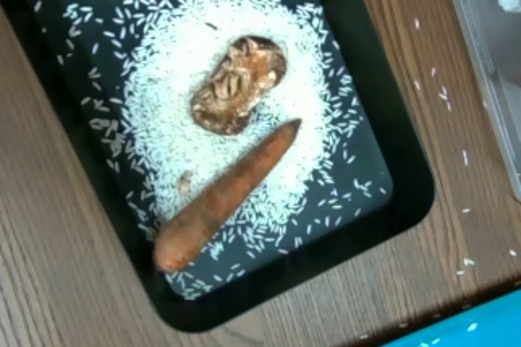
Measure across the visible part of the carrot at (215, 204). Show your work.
True span ≈ 12.5 cm
Edges: (157, 263), (300, 120)
Apparent span = sqrt((300 - 157)^2 + (263 - 120)^2) = 202 px
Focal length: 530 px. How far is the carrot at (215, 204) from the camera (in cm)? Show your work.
Distance from the camera = focal length * true span / apparent span = 530 * 12.5 / 202 = 32.8 cm
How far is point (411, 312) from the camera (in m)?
0.38
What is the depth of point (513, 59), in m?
0.36
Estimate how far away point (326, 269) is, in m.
0.33
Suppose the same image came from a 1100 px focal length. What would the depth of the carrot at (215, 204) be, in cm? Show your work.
Distance from the camera = focal length * true span / apparent span = 1100 * 12.5 / 202 = 68.1 cm
